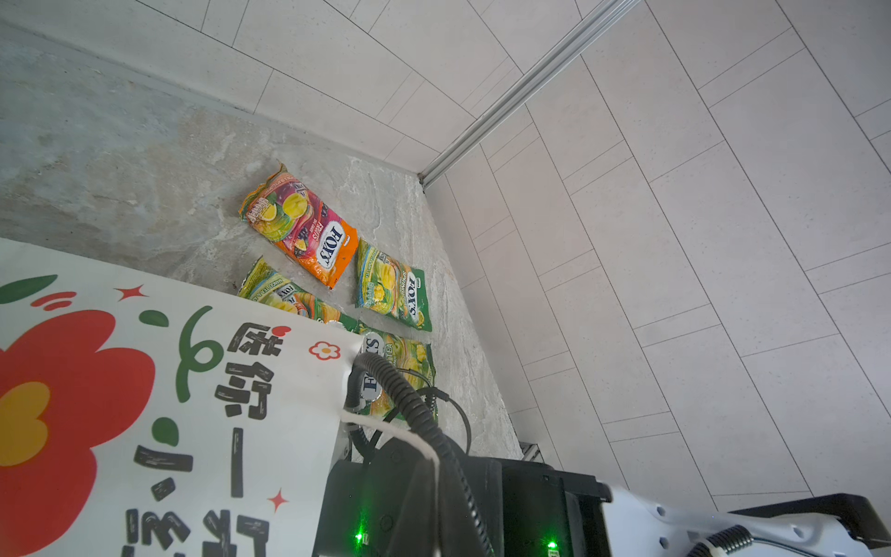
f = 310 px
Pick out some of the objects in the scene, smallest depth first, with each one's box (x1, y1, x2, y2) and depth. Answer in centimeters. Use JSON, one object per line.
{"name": "green yellow candy bag", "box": [238, 257, 360, 333], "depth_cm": 41.6}
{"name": "orange candy bag", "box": [239, 164, 359, 288], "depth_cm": 46.0}
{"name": "green yellow candy bag", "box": [358, 321, 436, 418], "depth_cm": 56.1}
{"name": "green yellow candy bag", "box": [356, 238, 432, 331], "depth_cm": 59.2}

